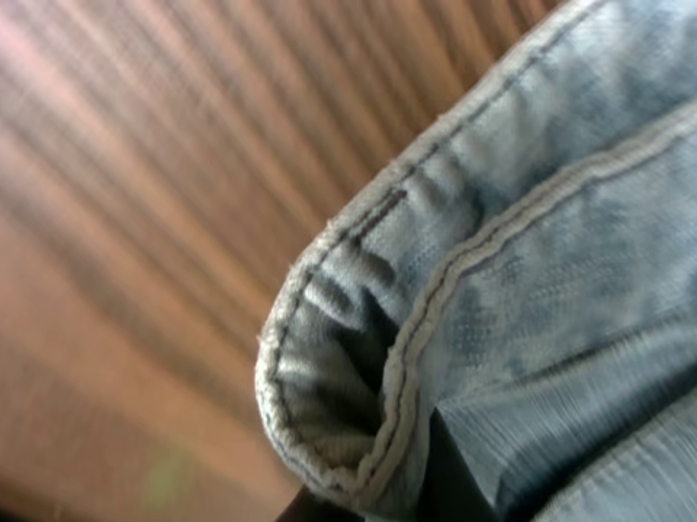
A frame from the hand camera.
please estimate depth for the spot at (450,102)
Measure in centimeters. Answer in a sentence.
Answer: The spot at (450,102) has a depth from the camera of 8.6 cm.
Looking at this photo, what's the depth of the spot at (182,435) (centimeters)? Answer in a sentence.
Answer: Seen from the camera, the spot at (182,435) lies at a depth of 15.0 cm.
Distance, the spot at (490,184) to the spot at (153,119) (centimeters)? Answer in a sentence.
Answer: The 3D distance between the spot at (490,184) and the spot at (153,119) comes to 6.7 cm.
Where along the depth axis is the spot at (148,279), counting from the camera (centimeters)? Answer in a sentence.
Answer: The spot at (148,279) lies at roughly 11.7 cm from the camera.
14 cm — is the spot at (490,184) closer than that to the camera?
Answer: Yes
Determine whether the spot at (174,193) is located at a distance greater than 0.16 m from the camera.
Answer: No
